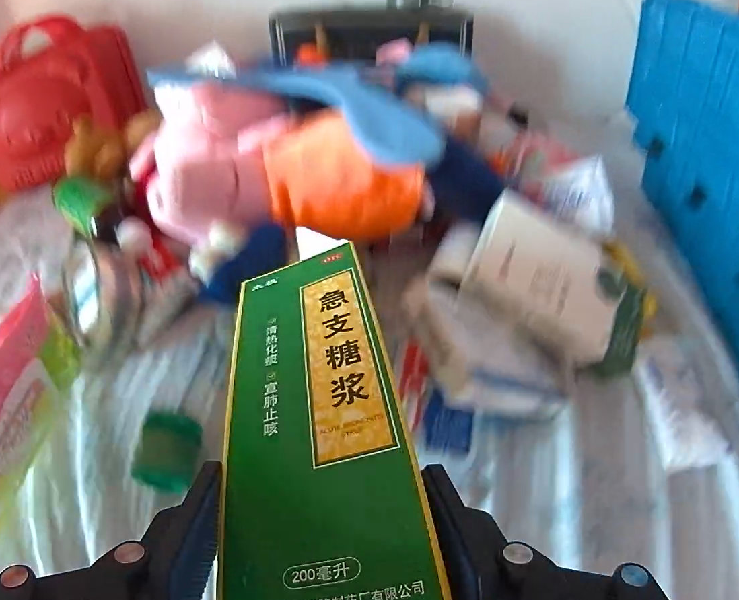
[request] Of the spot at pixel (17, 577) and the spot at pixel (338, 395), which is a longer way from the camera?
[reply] the spot at pixel (338, 395)
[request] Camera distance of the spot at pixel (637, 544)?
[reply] 19.4 centimetres
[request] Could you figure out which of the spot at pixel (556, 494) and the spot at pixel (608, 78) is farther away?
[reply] the spot at pixel (608, 78)
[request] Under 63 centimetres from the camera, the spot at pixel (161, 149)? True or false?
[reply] true
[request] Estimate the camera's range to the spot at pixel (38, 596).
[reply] 4.7 centimetres
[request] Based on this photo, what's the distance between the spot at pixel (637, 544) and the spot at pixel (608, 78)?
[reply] 78.5 centimetres
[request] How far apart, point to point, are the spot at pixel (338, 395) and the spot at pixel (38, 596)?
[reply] 9.4 centimetres
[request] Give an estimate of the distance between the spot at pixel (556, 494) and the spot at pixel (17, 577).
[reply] 26.9 centimetres
